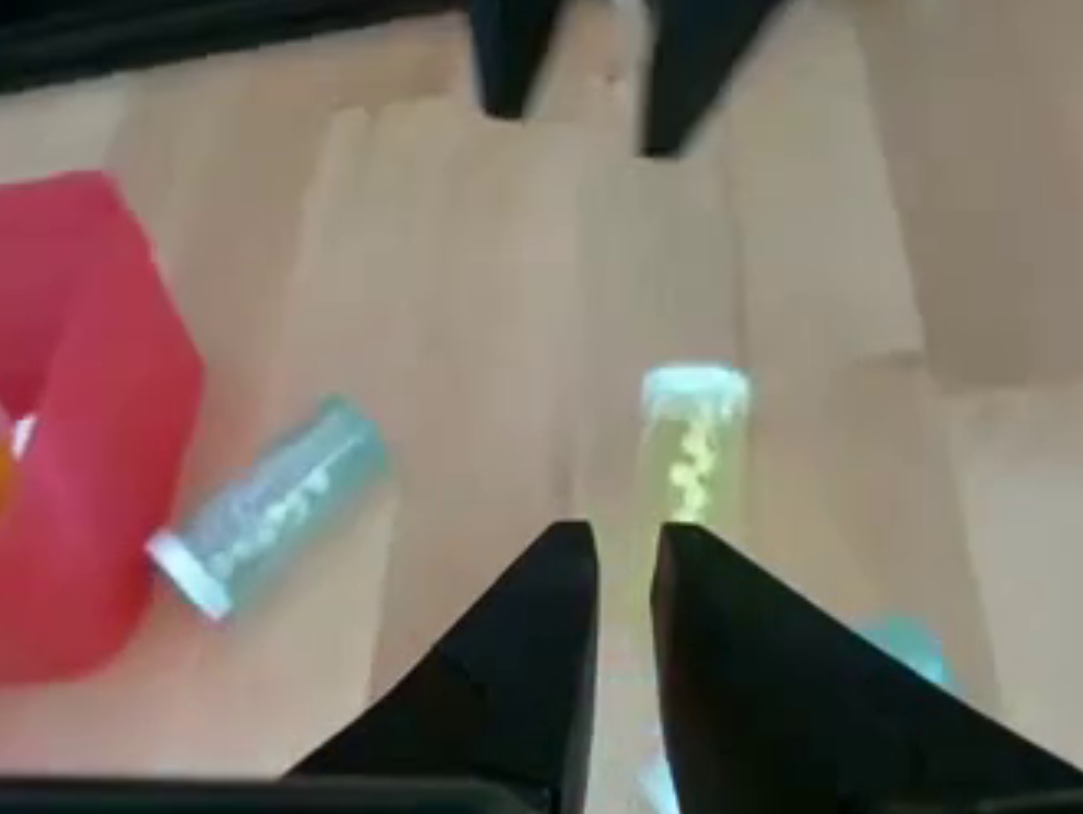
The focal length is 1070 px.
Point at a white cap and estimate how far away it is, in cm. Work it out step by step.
Position in the image: (169, 549)
Endpoints: (152, 536), (229, 613)
Span in pixels = sqrt((229 - 152)^2 + (613 - 536)^2) = 109 px
Actual span: about 2.7 cm
Distance from the camera = focal length * actual span / span in pixels = 1070 * 2.7 / 109 = 26.5 cm
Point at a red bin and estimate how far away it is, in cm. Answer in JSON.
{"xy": [8, 270], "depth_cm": 29.7}
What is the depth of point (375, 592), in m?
0.266
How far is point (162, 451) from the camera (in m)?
0.295
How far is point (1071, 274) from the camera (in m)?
0.273
